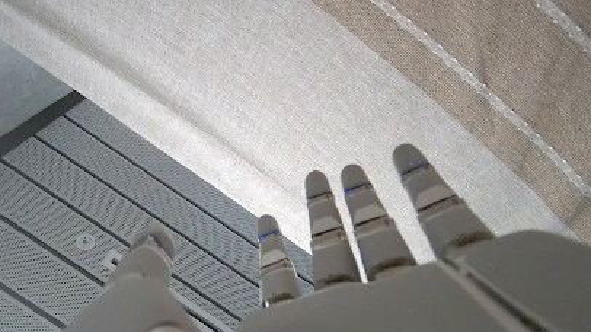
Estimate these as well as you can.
Q: Would you say the surface at [277, 187] lies more than 160 centimeters from where the camera is?
A: No.
Q: Depth estimate for the surface at [518, 144], please. [cm] Leave out the unit.
A: 57.6
Q: Give the 3D distance separating the surface at [56, 210] and the surface at [88, 139]. [cm] Leave out the unit.
A: 37.0
Q: Is the surface at [56, 210] more distant from the camera than 200 centimeters?
A: No.
